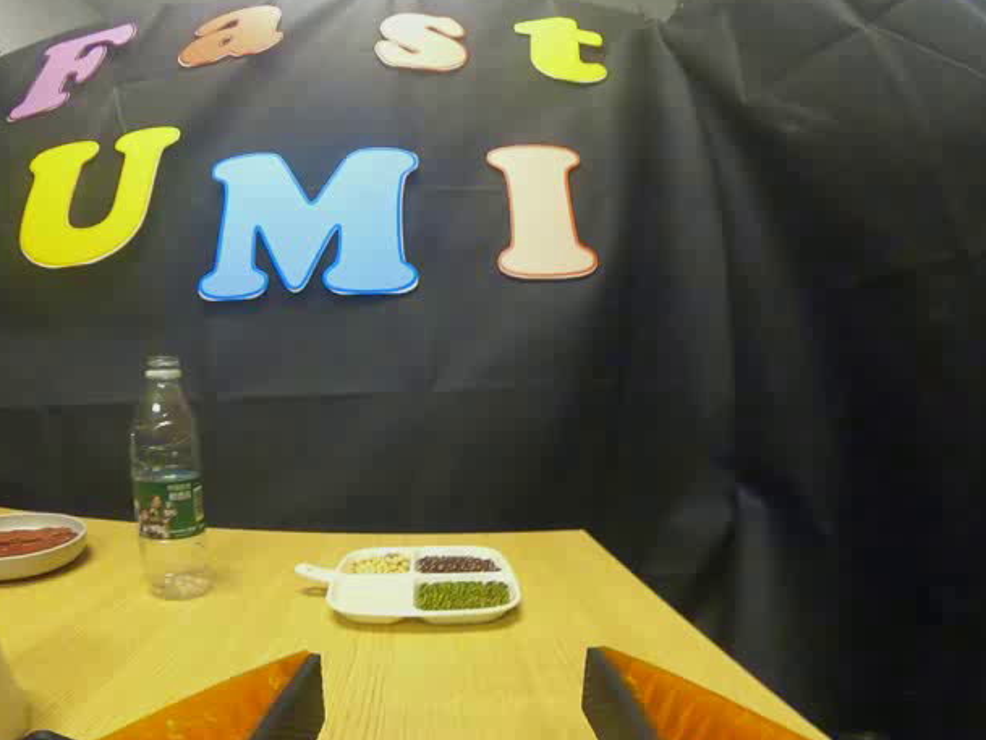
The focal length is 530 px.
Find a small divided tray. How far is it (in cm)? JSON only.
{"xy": [374, 598], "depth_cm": 40.6}
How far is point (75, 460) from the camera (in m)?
0.668
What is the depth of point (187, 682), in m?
0.271
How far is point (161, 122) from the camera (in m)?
0.650
